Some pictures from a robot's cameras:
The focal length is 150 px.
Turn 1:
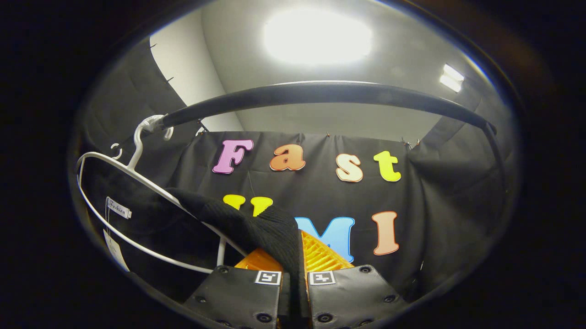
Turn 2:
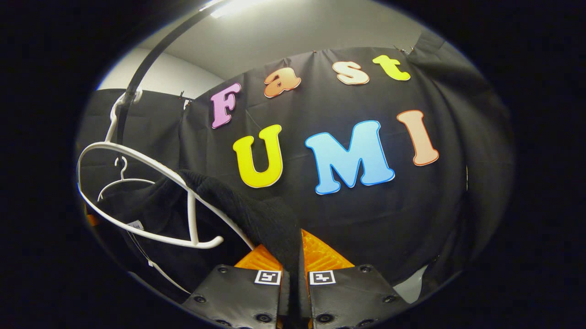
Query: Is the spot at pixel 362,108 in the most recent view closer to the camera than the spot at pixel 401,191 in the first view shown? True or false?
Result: True.
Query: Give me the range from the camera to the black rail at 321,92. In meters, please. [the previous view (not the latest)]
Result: 0.080 meters.
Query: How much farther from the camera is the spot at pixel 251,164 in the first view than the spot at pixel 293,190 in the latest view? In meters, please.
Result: 0.311 meters.
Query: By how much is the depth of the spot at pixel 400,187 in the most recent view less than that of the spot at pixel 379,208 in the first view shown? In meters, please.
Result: 0.175 meters.
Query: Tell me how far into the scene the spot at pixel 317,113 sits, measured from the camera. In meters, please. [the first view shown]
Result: 2.300 meters.
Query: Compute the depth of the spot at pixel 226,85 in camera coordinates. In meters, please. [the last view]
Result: 0.820 meters.
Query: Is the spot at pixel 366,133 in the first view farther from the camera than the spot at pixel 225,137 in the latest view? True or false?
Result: True.
